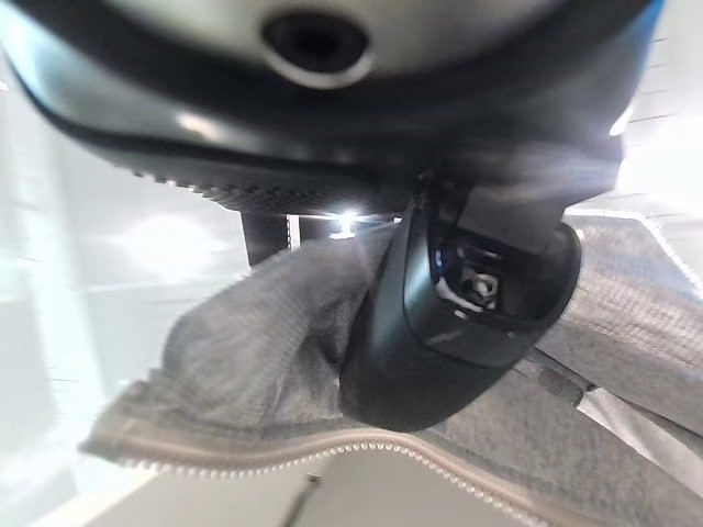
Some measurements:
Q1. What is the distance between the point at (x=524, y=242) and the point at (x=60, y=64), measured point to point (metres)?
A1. About 0.077 metres

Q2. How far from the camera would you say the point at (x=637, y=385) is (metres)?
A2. About 0.109 metres

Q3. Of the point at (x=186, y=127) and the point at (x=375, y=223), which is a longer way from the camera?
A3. The point at (x=375, y=223)

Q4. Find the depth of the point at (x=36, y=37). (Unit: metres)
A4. About 0.042 metres

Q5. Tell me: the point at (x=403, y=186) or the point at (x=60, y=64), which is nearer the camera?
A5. The point at (x=60, y=64)

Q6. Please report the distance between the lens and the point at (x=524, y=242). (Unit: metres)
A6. About 0.063 metres

